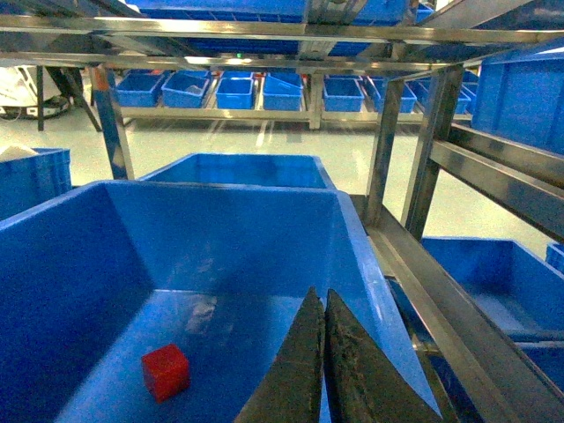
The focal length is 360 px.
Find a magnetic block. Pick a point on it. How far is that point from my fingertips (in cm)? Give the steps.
Where the fingertips would meet: at (320, 299), depth ≈ 10.1 cm
Magnetic block: at (166, 373), depth ≈ 35.1 cm
Ahead = object depth - fingertip depth = 35.1 - 10.1 = 25.0 cm
Right of the fingertips ≈ -13.1 cm
Down from the fingertips ≈ 13.1 cm
Straight-line distance = √(ahead² + right² + down²) = √(25.0² + (-13.1)² + 13.1²) = 31.1 cm
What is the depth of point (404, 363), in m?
0.185
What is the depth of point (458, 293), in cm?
52.3
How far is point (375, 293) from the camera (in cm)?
24.6
